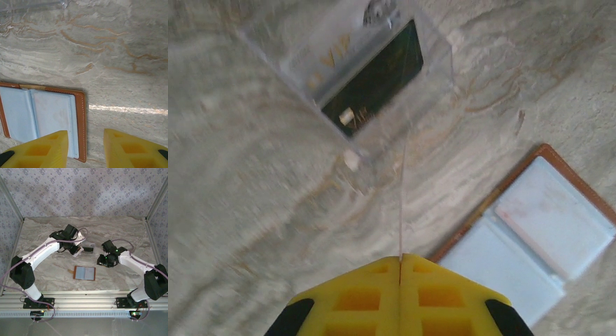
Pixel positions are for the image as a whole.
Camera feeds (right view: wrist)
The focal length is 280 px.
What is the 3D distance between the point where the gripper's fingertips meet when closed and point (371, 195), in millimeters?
148

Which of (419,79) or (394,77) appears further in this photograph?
(419,79)

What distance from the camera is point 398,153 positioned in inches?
9.43

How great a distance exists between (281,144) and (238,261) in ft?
0.354

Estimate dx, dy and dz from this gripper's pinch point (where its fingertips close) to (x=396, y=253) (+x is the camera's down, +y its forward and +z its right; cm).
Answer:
(3.9, 14.6, 0.0)

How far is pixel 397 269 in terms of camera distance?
0.078m

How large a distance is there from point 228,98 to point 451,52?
0.650ft

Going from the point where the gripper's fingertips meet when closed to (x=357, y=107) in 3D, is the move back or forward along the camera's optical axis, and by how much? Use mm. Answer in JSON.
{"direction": "forward", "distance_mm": 117}

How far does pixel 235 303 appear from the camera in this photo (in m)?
0.235

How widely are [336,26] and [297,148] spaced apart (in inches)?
4.17

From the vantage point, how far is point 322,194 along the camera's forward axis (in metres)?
0.238

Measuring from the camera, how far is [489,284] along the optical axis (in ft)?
0.755

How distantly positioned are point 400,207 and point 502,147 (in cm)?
10.4

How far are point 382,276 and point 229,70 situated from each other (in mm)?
242

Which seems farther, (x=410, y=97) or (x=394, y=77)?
(x=410, y=97)

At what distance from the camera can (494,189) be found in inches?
9.51

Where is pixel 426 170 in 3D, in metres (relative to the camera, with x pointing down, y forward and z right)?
(0.002, 0.240, 0.027)

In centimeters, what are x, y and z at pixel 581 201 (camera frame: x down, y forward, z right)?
(2.8, 23.2, 15.9)

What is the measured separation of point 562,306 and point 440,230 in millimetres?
130

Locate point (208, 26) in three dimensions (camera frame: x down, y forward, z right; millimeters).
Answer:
(-123, 236, -162)

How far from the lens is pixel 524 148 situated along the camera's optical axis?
0.795 ft

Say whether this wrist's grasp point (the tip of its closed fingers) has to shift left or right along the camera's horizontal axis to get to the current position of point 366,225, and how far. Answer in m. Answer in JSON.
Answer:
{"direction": "left", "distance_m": 0.026}

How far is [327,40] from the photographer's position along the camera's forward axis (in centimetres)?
18.2

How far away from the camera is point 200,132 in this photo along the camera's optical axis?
0.235 meters
